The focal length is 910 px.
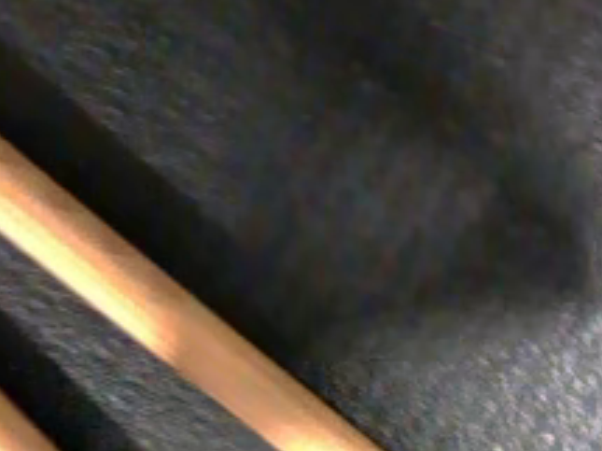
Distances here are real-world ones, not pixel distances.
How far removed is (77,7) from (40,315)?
1.40 inches

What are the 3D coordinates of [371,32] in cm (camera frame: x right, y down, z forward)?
(0.8, -2.2, 10.5)

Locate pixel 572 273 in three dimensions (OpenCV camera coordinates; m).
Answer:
(0.034, 0.006, 0.112)

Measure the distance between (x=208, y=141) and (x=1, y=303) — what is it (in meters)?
0.03

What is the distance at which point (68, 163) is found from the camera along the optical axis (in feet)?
0.36

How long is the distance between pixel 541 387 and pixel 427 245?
0.03m

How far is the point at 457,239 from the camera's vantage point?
111mm

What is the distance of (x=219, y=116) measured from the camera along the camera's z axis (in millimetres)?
108

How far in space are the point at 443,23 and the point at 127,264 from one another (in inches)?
1.78

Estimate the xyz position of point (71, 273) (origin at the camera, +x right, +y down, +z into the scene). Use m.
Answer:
(-0.025, 0.005, 0.111)

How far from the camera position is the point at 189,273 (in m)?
0.11

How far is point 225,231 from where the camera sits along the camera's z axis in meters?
0.11

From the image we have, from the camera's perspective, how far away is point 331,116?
107 millimetres

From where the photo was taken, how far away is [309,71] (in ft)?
0.35

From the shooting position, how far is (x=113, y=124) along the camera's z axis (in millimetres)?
108

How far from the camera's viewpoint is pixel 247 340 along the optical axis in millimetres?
115

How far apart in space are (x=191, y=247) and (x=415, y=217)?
0.03m
